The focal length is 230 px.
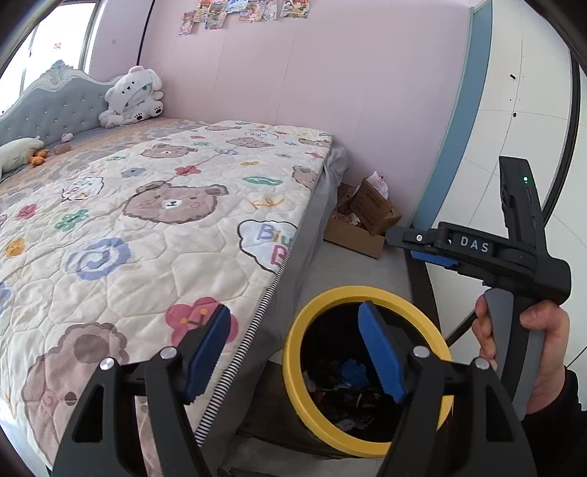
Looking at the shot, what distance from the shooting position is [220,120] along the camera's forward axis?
1690mm

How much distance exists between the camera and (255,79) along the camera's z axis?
1439 mm

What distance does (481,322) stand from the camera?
148 millimetres

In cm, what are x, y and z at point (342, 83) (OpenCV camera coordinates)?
(33.5, -108.5, 130.3)

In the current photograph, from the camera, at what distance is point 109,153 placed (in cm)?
75.9

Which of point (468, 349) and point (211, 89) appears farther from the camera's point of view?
point (211, 89)

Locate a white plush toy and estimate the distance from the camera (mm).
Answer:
(132, 95), 1375 mm

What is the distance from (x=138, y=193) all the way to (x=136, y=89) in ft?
6.199

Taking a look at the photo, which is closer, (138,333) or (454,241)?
(454,241)

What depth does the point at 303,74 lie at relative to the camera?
4.397ft

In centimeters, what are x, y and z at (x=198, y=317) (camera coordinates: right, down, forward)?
(-11.2, 9.1, 23.9)

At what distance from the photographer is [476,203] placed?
0.767 m

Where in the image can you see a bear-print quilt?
(145, 219)

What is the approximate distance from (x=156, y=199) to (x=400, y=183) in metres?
1.579

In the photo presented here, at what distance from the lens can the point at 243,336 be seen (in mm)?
238

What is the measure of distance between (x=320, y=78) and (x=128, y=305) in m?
1.694

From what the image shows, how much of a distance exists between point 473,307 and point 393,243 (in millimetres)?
736

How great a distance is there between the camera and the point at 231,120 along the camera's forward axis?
1666 mm

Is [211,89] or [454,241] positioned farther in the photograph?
[211,89]
